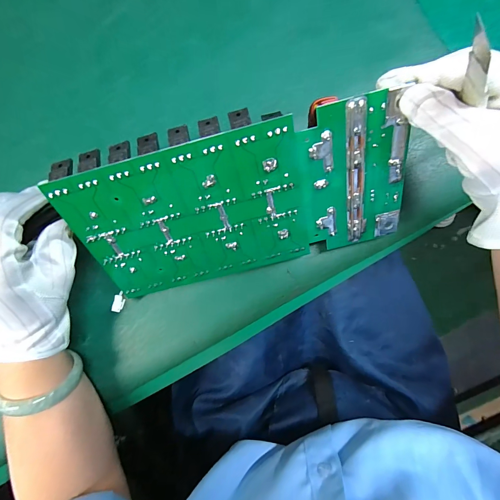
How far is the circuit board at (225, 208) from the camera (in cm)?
24.9
